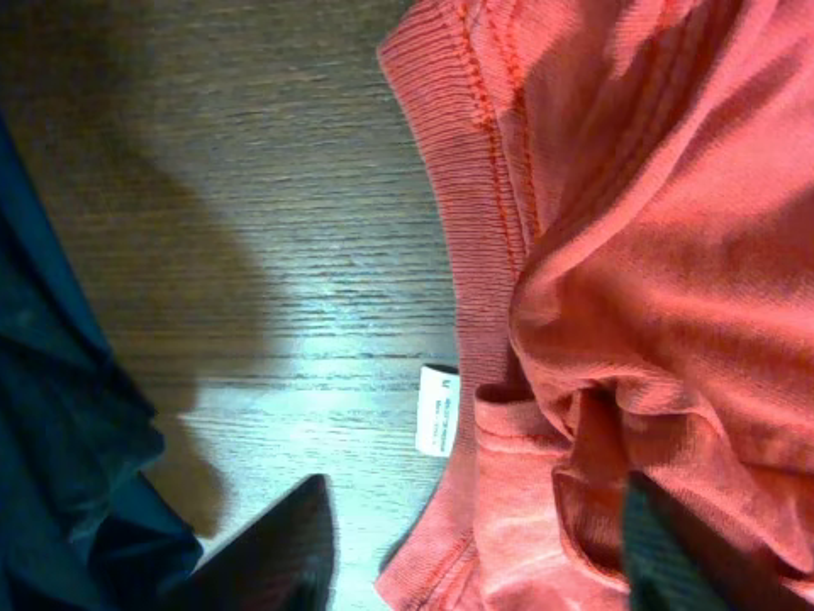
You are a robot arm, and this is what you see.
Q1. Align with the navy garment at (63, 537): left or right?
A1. The navy garment at (63, 537)? left.

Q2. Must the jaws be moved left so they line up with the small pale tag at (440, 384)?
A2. Yes

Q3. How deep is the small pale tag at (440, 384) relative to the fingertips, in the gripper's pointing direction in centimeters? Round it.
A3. Approximately 6 centimetres.

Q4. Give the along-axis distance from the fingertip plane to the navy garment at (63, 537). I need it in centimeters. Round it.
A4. 3 centimetres along the approach axis.

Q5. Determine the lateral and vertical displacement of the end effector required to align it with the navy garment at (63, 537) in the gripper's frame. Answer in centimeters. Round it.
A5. You'd move 11 centimetres left and 5 centimetres down.

